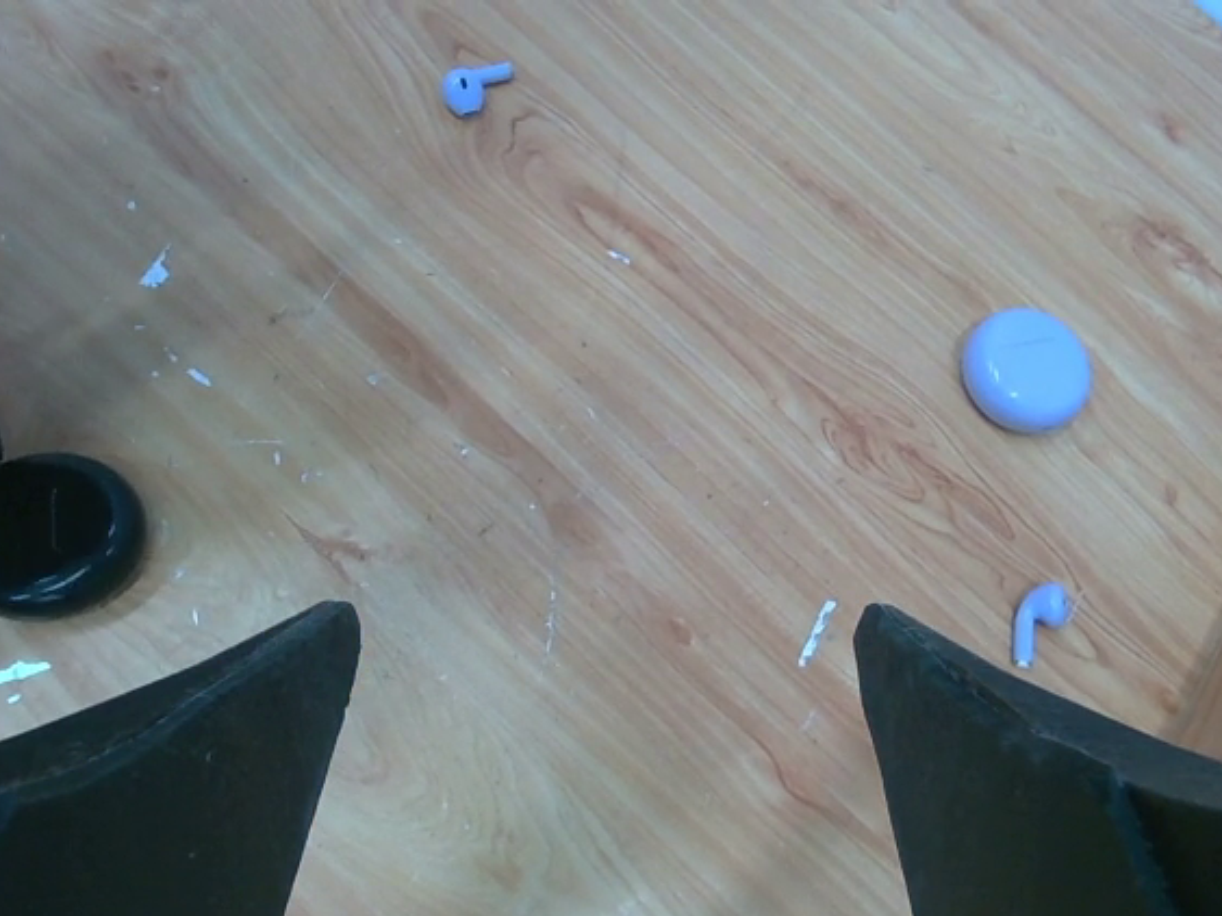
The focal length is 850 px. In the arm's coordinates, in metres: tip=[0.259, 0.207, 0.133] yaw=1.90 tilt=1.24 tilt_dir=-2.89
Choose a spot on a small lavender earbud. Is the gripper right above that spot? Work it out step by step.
Small lavender earbud: pixel (1045, 606)
Going straight down, the gripper lands at: (539, 715)
Offset right in the picture ~ 0.175 m
Offset up in the picture ~ 0.040 m
Picture right, in the arm's axes = (cos(yaw), sin(yaw)) = (cos(1.90), sin(1.90)) = (-0.323, 0.946)
Picture up, in the arm's axes = (-sin(yaw), cos(yaw)) = (-0.946, -0.323)
Move = offset right * picture right + offset up * picture up = 0.175 * (-0.323, 0.946) + 0.040 * (-0.946, -0.323) = (-0.094, 0.153) m
New position = tip + move = (0.259, 0.207) + (-0.094, 0.153) = (0.165, 0.360) m
Length of the move = sqrt((-0.094)**2 + 0.153**2) = 0.180 m
Lined up (within 0.02 m)? 0.180 >= 0.02, so no
